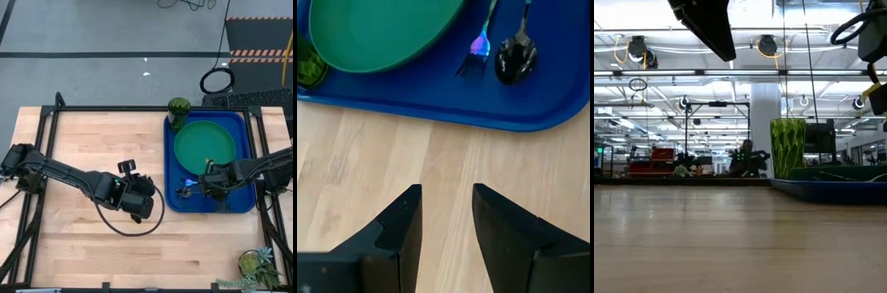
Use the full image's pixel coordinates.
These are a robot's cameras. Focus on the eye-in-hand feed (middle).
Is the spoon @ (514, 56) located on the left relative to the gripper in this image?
No
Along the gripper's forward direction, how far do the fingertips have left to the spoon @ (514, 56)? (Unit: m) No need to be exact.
Something like 0.19 metres.
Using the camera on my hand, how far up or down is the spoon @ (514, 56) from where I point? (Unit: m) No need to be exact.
Should be 0.05 metres up.
